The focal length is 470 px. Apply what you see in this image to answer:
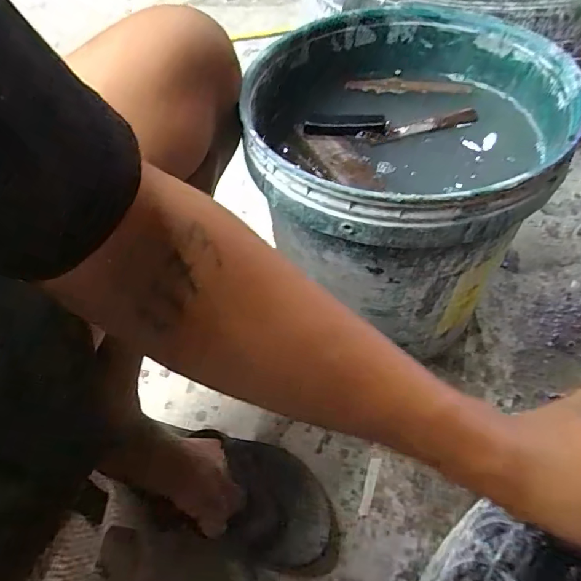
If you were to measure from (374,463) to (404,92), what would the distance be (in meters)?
0.434

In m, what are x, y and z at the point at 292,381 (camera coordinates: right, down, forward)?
(0.001, 0.046, 0.238)

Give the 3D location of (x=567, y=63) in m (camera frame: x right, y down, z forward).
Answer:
(0.255, -0.209, 0.435)

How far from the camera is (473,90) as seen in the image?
0.536 m

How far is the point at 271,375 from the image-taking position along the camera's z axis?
23.8 centimetres

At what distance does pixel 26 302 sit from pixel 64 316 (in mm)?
26

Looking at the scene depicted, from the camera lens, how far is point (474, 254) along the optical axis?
424 millimetres

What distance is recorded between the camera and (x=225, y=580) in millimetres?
489

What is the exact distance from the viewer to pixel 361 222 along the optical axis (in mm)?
371

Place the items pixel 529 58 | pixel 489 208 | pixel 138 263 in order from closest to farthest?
pixel 138 263, pixel 489 208, pixel 529 58

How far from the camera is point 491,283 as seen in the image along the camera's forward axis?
69.7 cm

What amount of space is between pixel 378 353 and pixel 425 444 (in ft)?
0.178

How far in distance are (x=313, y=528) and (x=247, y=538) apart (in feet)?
0.228

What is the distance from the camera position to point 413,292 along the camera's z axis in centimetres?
45.9

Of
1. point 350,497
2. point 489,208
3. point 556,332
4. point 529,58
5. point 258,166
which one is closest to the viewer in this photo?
point 489,208

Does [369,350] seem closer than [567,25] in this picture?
Yes

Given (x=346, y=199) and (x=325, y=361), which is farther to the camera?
(x=346, y=199)

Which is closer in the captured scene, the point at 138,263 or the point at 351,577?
the point at 138,263

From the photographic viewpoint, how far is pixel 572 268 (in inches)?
27.66

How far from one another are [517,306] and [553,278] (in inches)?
3.20

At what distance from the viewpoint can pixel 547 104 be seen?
0.467 m

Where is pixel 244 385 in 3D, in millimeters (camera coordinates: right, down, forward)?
(-24, 49, 246)
